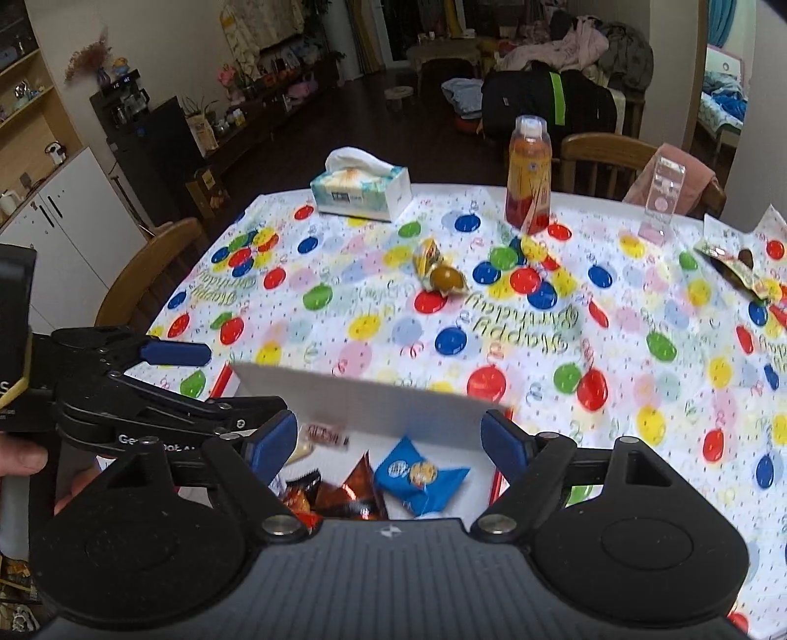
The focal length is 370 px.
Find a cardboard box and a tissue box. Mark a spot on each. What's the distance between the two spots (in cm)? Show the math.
Cardboard box: pixel (375, 414), depth ~ 35.5 cm
Tissue box: pixel (345, 192), depth ~ 61.0 cm
Difference in the image plane ~ 32.7 cm
Depth difference = 61.0 - 35.5 = 25.5 cm
Distance = sqrt(difference in the image plane**2 + depth difference**2) = sqrt(32.7**2 + 25.5**2) = 41.5 cm
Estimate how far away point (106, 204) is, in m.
1.559
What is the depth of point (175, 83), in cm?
205.8
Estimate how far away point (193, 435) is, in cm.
14.4
